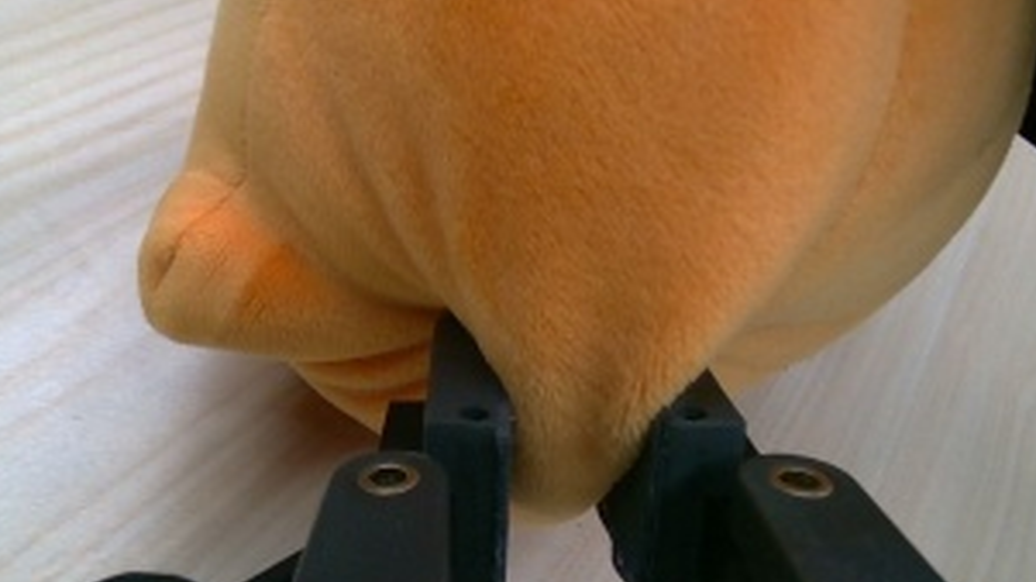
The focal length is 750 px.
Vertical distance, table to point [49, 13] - 0cm
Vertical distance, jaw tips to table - 5cm
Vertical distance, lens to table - 14cm
